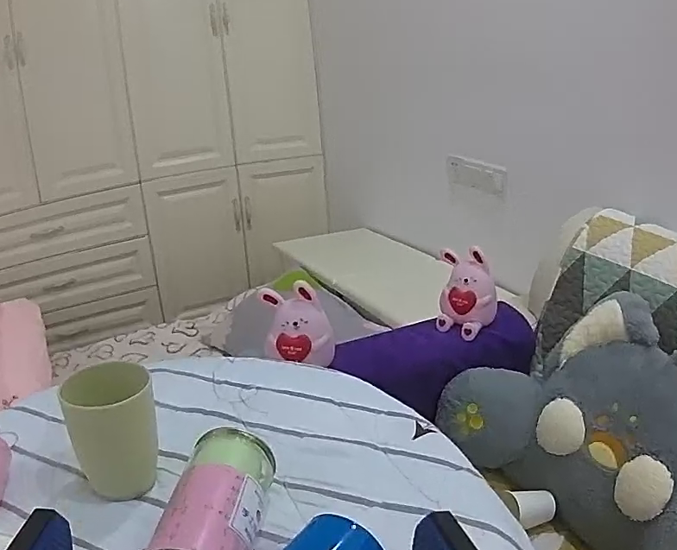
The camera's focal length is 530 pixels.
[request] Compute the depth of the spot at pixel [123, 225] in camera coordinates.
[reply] 1.99 metres
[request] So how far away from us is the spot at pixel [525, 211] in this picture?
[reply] 1.37 metres
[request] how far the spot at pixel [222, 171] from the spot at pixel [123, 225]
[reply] 0.46 metres
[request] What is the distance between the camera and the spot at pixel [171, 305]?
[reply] 2.17 metres
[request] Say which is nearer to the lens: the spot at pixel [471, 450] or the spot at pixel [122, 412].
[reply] the spot at pixel [122, 412]
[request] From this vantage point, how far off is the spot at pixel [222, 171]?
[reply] 2.14 metres
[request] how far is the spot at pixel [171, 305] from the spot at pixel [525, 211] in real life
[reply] 1.48 metres
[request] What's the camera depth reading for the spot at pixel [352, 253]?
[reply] 1.83 metres
